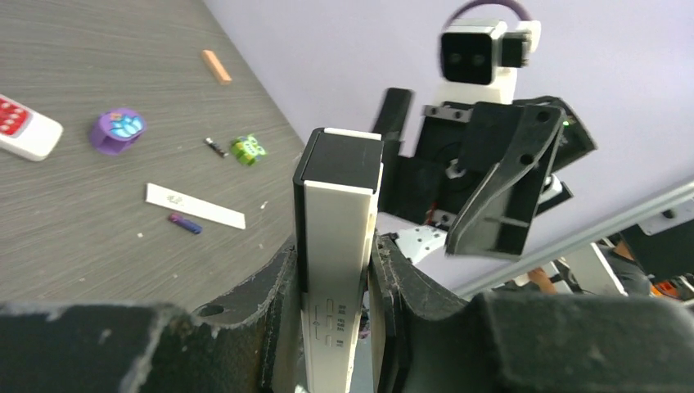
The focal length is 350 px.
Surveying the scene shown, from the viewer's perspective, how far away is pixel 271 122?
0.805 meters

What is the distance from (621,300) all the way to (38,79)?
56.6cm

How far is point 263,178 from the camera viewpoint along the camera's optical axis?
2.179 feet

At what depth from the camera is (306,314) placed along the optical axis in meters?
0.137

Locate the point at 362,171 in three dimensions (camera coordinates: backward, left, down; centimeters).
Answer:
(-10.2, -0.5, -0.7)

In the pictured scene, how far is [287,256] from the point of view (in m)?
0.115

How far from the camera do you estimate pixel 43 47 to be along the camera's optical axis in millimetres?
443

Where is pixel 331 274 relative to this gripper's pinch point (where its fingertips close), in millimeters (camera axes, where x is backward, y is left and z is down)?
(28, 2, 8)

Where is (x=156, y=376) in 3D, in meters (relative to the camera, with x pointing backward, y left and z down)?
(-0.031, 0.017, 0.016)

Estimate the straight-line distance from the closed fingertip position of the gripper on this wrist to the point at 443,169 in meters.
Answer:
0.150

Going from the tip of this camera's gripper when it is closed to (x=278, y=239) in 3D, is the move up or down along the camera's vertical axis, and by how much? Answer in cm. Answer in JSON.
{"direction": "down", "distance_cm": 5.3}

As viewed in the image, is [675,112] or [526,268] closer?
[675,112]

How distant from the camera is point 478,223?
19.6cm

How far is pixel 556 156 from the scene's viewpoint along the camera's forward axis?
0.968ft

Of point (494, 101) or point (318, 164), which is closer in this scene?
point (318, 164)

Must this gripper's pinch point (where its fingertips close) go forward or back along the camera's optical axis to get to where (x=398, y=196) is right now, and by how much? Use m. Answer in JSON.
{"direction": "forward", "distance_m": 0.136}

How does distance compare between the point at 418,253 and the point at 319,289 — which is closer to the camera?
the point at 319,289

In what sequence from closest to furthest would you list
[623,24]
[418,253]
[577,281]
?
[418,253] < [623,24] < [577,281]

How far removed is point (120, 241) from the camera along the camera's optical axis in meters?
0.388

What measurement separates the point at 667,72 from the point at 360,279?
2.772 feet

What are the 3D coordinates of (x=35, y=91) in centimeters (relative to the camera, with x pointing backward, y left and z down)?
(-40.4, 35.9, -12.2)

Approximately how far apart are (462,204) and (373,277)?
0.185 metres

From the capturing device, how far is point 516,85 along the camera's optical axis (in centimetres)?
74.1

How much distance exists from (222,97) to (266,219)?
27.8 centimetres

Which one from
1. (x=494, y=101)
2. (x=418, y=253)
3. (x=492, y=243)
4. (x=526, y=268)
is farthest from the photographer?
(x=526, y=268)

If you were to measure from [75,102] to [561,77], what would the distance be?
832 mm

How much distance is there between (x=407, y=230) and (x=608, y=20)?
563mm
